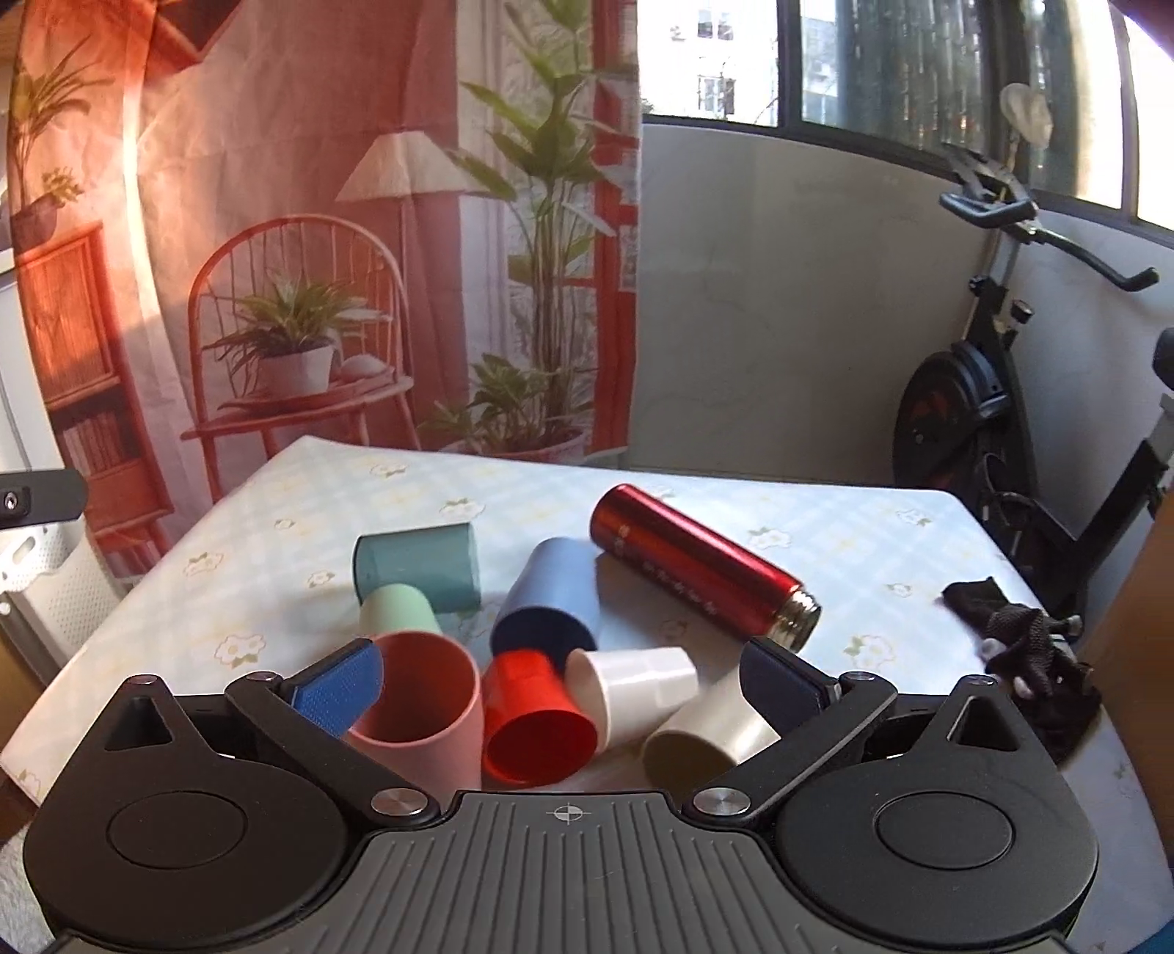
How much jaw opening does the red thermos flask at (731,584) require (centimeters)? 5.3
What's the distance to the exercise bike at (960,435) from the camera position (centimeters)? 93.7
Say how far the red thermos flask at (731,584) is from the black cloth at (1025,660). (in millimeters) 250
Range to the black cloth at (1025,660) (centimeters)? 29.1
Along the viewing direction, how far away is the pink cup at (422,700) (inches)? 10.1
